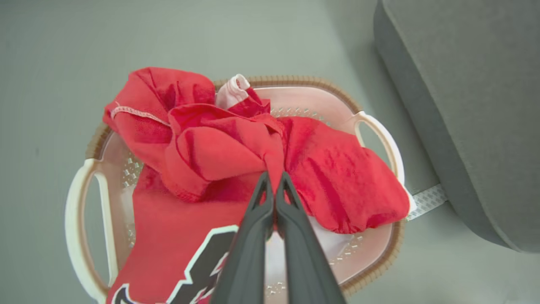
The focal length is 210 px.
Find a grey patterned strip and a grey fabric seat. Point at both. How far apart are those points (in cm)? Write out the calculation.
Grey patterned strip: pixel (427, 197), depth ≈ 42.9 cm
Grey fabric seat: pixel (464, 93), depth ≈ 29.8 cm
Gap across the image ≈ 18.5 cm
Depth gap = 42.9 - 29.8 = 13.1 cm
Total distance = √(gap across the image² + depth gap²) = √(18.5² + 13.1²) = 22.7 cm
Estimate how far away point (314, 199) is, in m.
0.219
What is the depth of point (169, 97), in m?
0.190
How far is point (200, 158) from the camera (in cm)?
12.8
